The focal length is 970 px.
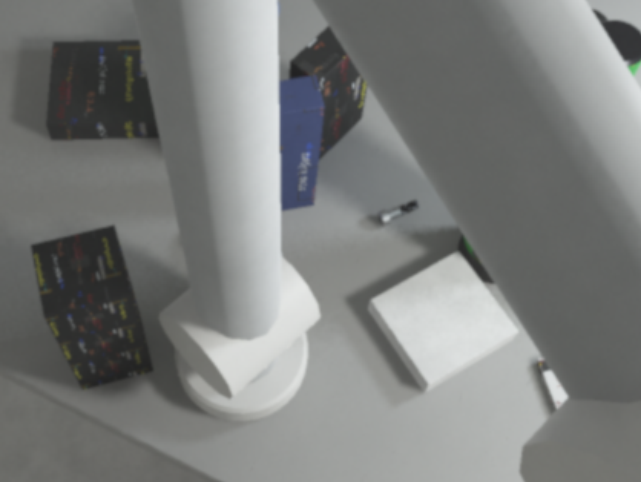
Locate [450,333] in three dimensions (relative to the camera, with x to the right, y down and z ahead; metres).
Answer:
(0.136, 0.097, 1.026)

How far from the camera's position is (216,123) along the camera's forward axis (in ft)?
1.884

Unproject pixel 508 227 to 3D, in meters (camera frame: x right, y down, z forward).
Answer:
(0.063, -0.004, 0.329)

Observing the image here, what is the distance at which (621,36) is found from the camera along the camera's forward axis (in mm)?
1096

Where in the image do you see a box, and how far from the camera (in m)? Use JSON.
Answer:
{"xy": [92, 306], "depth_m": 0.834}

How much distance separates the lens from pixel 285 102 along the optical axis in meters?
0.936

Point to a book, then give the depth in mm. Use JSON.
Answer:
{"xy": [100, 92], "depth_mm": 1130}

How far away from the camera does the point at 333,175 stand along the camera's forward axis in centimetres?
113.6

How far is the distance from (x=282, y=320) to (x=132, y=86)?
15.71 inches

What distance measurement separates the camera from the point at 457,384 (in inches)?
40.59

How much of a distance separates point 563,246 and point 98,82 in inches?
35.60

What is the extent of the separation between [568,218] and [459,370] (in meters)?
0.730

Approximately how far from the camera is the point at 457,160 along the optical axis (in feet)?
1.078

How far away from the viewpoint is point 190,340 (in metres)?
0.873

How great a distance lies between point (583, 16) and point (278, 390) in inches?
27.82

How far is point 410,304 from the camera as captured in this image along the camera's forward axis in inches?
40.88
